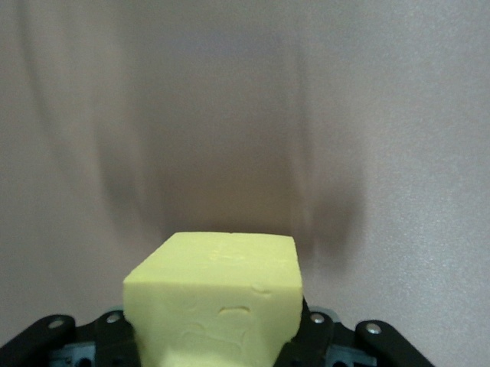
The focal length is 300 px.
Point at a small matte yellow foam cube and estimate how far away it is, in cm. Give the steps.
Position in the image: (213, 300)
Edges: (124, 299), (302, 299)
Span in the image = 302 - 124 = 178 px
Real span ≈ 6.0 cm
Depth = focal length · real span / span in the image = 300 · 6.0 / 178 = 10.1 cm
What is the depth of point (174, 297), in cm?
9.9
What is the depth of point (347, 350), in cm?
9.8
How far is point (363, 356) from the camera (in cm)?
9.6
